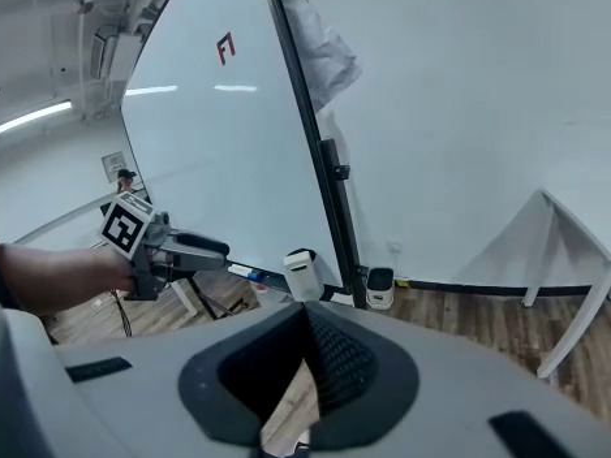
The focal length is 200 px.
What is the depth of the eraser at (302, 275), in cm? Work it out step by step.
True span ≈ 7.2 cm
Opposite edges: (285, 279), (318, 272)
Apparent span = √((318 - 285)² + (279 - 272)²) = 34 px
Depth = focal length · true span / apparent span = 200 · 7.2 / 34 = 42.4 cm
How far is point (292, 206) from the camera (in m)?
0.403
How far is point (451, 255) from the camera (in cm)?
105.9
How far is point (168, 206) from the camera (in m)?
0.865
